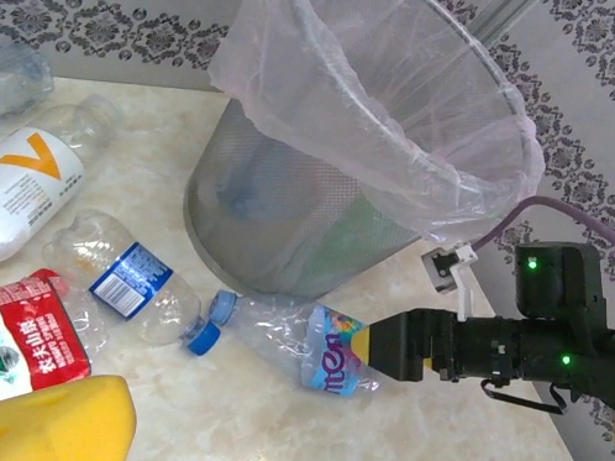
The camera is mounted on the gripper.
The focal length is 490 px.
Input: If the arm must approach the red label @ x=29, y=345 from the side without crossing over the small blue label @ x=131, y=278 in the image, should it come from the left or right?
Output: Left.
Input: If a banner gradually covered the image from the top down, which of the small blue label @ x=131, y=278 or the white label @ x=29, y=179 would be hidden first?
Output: The white label.
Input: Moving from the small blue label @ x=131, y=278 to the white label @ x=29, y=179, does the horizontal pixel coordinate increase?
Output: No.
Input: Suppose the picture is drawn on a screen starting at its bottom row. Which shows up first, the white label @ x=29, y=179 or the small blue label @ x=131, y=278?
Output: The small blue label.
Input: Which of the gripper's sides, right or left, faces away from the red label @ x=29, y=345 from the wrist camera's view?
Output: Right.
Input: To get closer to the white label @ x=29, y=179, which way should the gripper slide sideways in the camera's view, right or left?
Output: Left.
